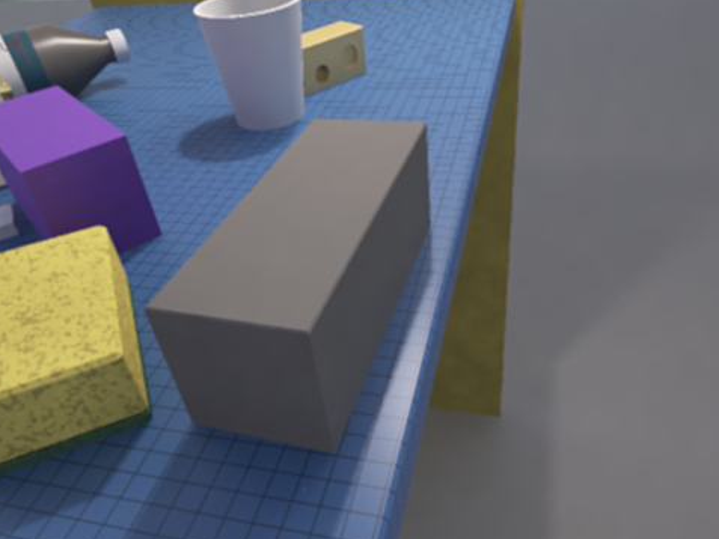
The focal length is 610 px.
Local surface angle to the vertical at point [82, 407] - 0 degrees
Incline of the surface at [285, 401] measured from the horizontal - 90 degrees
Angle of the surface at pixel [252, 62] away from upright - 8 degrees
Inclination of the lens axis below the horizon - 36 degrees
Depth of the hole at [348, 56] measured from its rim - 4 mm
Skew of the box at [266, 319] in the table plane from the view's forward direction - 23 degrees
